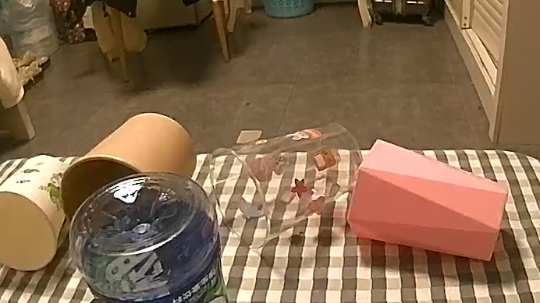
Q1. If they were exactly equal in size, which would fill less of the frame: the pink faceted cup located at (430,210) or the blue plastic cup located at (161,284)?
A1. the pink faceted cup

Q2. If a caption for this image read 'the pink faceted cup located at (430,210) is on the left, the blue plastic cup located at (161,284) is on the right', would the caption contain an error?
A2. yes

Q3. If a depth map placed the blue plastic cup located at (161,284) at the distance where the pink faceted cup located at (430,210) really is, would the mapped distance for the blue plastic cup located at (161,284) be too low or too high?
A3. too high

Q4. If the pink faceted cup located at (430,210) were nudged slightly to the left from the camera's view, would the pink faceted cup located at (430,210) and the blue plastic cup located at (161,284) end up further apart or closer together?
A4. closer together

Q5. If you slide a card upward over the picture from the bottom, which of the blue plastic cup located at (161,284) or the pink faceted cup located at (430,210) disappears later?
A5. the pink faceted cup

